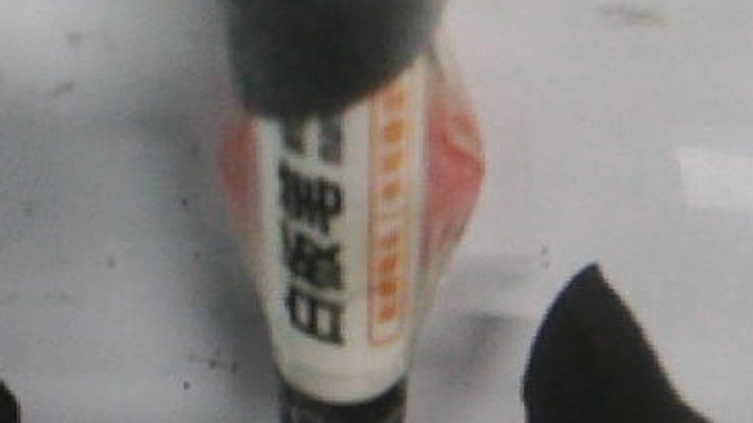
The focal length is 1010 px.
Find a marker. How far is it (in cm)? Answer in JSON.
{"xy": [353, 155], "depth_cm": 8.9}
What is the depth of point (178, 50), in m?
0.115
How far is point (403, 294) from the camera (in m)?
0.102
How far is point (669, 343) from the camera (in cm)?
13.9
